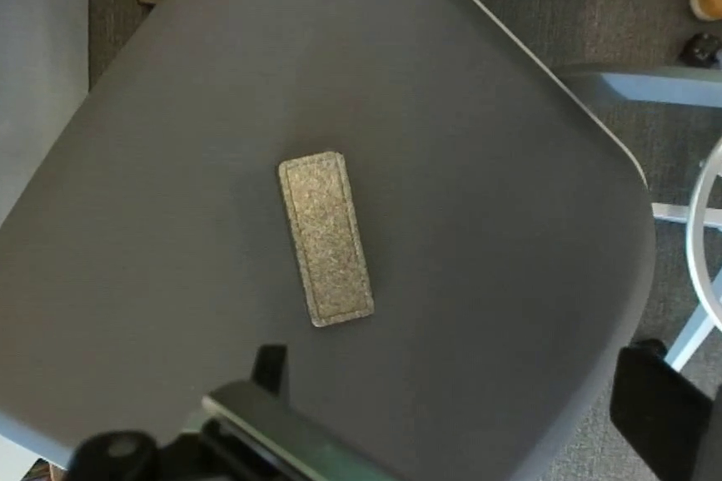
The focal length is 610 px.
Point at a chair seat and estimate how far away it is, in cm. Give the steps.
Position in the image: (176, 228)
Edges: (18, 200), (654, 257)
Size in pixels = √((654 - 18)² + (257 - 200)²) = 639 px
Physical size ≈ 50.9 cm
Depth = focal length · physical size / size in pixels = 610 · 50.9 / 639 = 48.6 cm
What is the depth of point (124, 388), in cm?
47.7
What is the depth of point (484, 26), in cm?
45.3
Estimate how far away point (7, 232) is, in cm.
48.6
